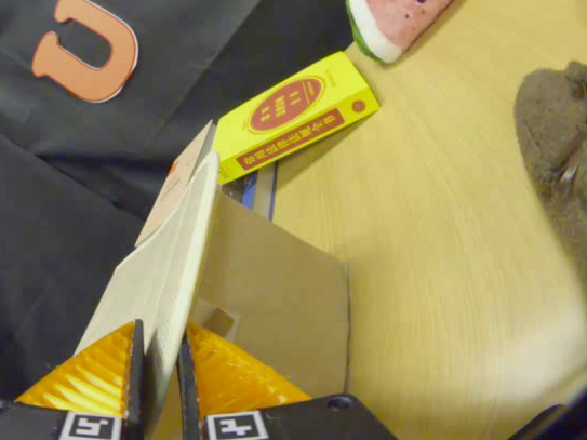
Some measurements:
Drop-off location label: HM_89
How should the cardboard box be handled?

Gently, without crushing its sides.

From this vantage point, how far off is the yellow carton at pixel [296, 115]?

0.461 meters

Is it the case that pixel [75, 175] lies farther from the camera than pixel [328, 316]?

Yes

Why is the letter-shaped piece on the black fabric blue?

It isn't blue; it's orange.

What's the distance from my viewpoint to the wooden table at pixel [442, 234]?

0.297 meters

Which object has the greater depth, pixel [189, 12] or pixel [318, 208]?

Pixel [189, 12]

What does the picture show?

A gripper with orange fingers holds a cardboard flap over a wooden table with a yellow box, a watermelon-slice item, a brown fuzzy item and black fabric nearby.

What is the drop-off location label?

The drop-off location label is HM_89.

